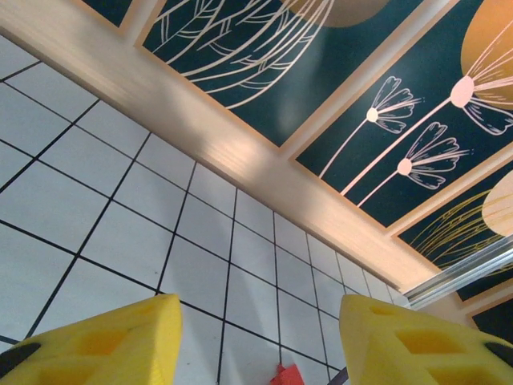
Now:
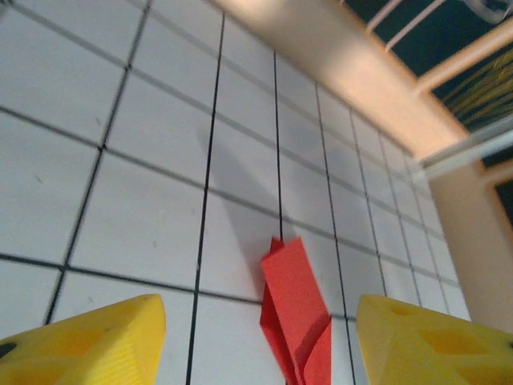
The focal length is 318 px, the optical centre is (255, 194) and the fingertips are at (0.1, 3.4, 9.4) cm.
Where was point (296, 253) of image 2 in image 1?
[292, 374]
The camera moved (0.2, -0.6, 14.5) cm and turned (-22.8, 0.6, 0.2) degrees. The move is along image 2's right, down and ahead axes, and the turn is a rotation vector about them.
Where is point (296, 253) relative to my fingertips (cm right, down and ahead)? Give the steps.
Match in image 1: (292, 374)
Lens distortion: small, but the parallax is too slight for a reliable depth
Depth ≈ 33.9 cm
Right of the camera = (x − centre x) × depth ÷ focal length = (296 − 255) × 33.9 ÷ 318 = 4.4 cm
Down from the camera = (y − centre y) × depth ÷ focal length = (253 − 194) × 33.9 ÷ 318 = 6.3 cm
Offset = (right, down, depth) − fingertips = (4.4, 6.3, 33.9) − (0.1, 3.4, 9.4) = (4.3, 2.9, 24.5) cm
Between the fingers? no
